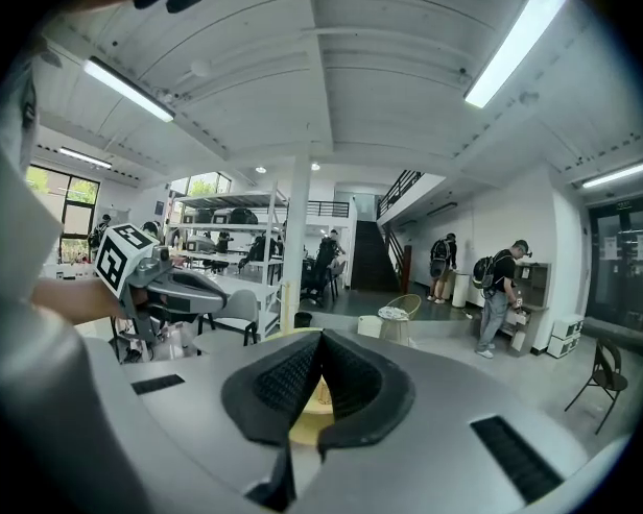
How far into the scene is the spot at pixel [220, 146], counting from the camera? approx. 207cm
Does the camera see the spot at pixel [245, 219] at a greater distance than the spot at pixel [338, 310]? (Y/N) N
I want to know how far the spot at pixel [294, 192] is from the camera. approx. 218cm
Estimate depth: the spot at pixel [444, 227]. approx. 374cm
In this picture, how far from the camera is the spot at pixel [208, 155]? approx. 224cm
